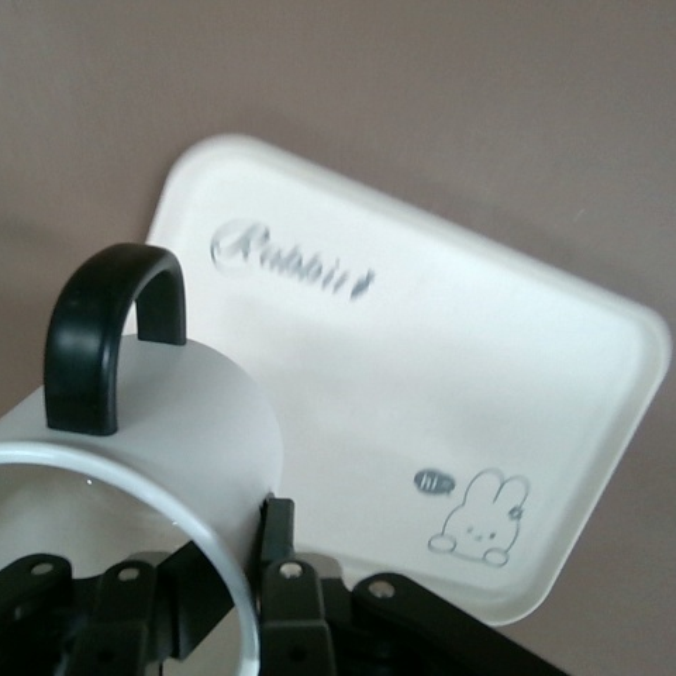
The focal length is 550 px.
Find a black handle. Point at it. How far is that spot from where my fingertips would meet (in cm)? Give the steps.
Where the fingertips would meet: pixel (254, 550), depth: about 16.4 cm
Black handle: pixel (130, 273), depth: about 12.0 cm
Ahead = object depth - fingertip depth = 12.0 - 16.4 = -4.4 cm
Right of the fingertips: about -2.5 cm
Down from the fingertips: about -7.8 cm
Total distance = sqrt(ahead^2 + right^2 + down^2) = sqrt((-4.4)^2 + (-2.5)^2 + (-7.8)^2) = 9.3 cm
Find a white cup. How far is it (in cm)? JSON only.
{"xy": [95, 496], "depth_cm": 20.4}
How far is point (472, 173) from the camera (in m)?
0.29
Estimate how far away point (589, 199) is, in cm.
30.2
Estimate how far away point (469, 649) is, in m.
0.09
